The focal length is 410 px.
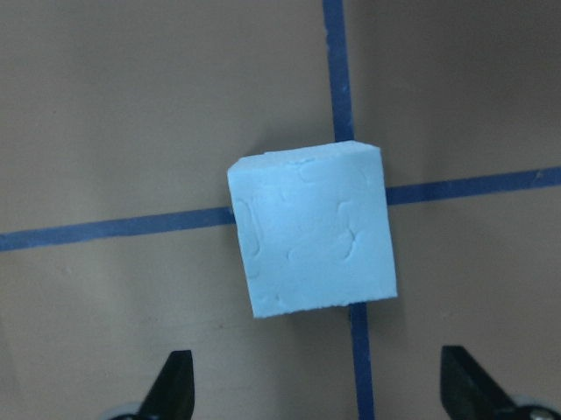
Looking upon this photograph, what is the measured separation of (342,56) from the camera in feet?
0.652

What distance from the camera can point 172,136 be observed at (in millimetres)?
206

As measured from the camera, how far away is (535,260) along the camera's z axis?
0.735 feet

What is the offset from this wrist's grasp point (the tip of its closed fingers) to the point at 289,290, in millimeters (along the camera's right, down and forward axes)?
(-10, -26, 1)

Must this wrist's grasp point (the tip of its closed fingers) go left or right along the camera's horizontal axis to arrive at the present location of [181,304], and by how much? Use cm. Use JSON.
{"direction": "left", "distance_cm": 6.9}

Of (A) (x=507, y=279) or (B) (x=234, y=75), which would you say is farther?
(A) (x=507, y=279)

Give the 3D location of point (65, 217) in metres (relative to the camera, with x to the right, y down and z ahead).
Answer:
(-0.115, 0.003, 0.215)

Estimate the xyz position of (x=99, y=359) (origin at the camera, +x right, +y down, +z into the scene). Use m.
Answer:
(-0.106, 0.086, 0.235)

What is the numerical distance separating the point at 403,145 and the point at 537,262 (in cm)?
10.2

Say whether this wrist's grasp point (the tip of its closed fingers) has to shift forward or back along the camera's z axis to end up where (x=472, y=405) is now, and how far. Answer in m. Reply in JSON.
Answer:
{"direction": "back", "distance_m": 0.040}

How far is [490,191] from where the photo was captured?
215mm

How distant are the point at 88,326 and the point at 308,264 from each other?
0.480 ft

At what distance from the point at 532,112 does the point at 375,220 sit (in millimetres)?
116

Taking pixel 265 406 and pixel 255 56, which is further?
pixel 265 406

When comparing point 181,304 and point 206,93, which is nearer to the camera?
point 206,93

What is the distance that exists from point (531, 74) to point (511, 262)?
9.9 cm

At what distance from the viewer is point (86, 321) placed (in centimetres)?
22.9

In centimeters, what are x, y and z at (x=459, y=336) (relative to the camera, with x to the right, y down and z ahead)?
(10.2, 7.2, 23.4)

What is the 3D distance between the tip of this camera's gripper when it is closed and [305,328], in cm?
7.3

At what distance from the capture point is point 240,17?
194mm

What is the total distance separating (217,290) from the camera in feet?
0.742

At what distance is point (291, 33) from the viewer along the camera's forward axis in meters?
0.196

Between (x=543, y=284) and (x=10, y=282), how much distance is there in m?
0.296

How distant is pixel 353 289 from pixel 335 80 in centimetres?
10.3

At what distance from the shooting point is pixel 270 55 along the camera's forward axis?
0.198 m
